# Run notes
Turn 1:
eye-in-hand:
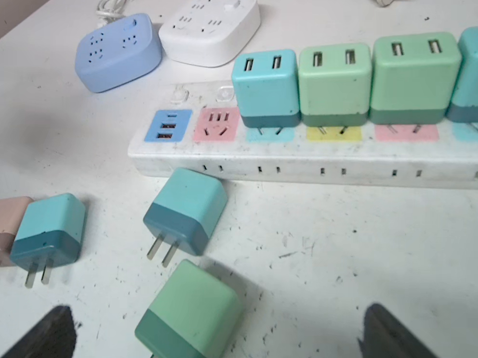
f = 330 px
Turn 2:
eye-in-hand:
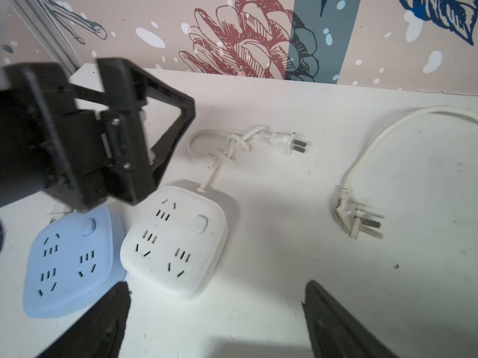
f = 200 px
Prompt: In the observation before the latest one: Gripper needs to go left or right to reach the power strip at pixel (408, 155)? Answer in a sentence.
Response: To grasp the power strip at pixel (408, 155), the jaws have to slide right.

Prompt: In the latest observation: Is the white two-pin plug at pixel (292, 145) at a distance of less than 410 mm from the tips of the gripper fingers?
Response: Yes.

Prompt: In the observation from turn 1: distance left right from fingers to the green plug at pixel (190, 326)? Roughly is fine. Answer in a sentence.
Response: Lining my fingers up with the green plug at pixel (190, 326) takes a sideways move of 13 mm to the left.

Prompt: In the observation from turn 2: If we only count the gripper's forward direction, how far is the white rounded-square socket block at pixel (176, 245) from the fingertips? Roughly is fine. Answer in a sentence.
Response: Along the gripper's pointing direction, the white rounded-square socket block at pixel (176, 245) lies ahead of the fingertips by 90 mm.

